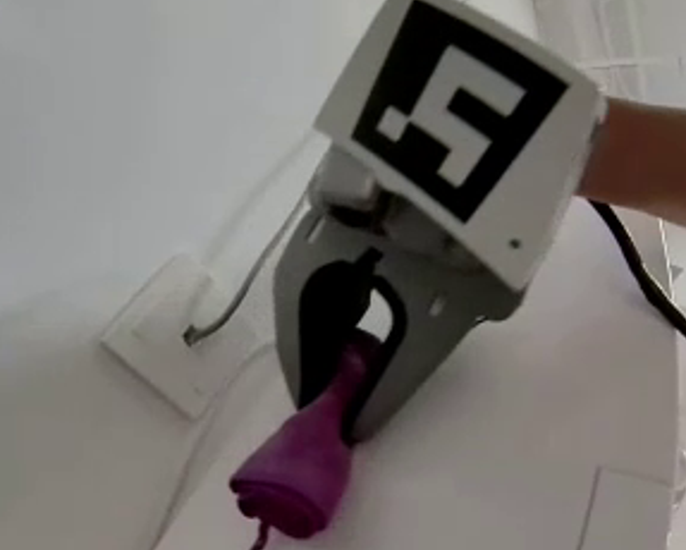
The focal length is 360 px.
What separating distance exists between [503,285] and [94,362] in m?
0.22

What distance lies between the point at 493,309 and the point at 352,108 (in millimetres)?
90

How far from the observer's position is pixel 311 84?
1.211ft

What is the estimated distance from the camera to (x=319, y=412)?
0.547ft

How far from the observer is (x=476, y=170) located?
0.354 ft

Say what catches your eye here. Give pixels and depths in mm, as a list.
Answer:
- dispenser (299, 467): 138 mm

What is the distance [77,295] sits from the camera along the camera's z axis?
0.18m

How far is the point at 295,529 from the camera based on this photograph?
136 millimetres

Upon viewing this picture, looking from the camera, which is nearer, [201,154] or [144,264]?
[144,264]

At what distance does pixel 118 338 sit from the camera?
0.645 ft

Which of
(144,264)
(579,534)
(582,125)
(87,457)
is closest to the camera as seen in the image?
(582,125)

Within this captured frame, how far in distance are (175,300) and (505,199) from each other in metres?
0.21

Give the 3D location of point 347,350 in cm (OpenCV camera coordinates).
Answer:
(0.3, 4.2, 20.0)

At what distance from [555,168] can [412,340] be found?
0.295 feet

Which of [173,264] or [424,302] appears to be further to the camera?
[173,264]

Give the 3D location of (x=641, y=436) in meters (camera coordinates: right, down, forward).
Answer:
(0.151, 0.068, 0.141)

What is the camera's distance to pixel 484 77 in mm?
99

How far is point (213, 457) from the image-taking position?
235mm
